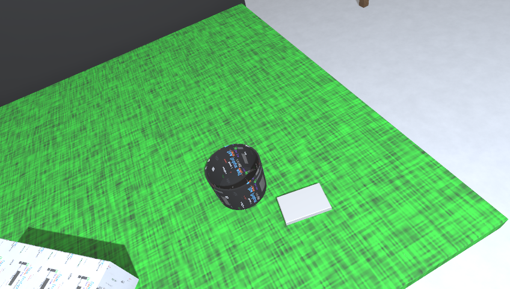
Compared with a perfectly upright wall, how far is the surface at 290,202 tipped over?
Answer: 90 deg
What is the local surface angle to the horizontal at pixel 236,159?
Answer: 88 deg
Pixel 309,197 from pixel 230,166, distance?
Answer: 5.7 inches
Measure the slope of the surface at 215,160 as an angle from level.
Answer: 89 deg
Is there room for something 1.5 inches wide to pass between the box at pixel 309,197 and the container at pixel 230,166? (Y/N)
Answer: N
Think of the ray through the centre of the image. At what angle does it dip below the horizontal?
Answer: 48 deg
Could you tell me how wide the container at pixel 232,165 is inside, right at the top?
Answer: 3.2 inches
